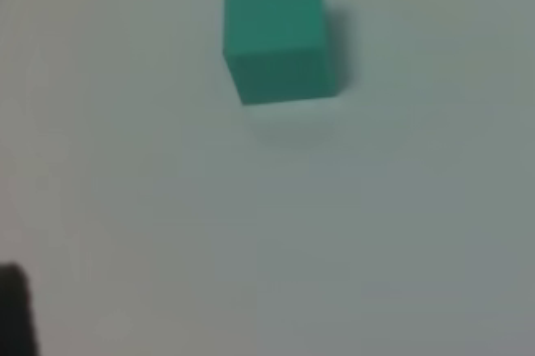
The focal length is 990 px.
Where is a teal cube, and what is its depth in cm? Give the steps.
Pixel: (275, 31)
Opposite edges: (225, 41), (327, 30)
Size in pixels = sqrt((327 - 225)**2 + (41 - 30)**2) = 103 px
Actual size ~ 4.0 cm
Depth = focal length * actual size / size in pixels = 990 * 4.0 / 103 = 38.4 cm
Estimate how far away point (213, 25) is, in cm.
44.2
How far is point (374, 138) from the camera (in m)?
0.402
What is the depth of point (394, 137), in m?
0.401
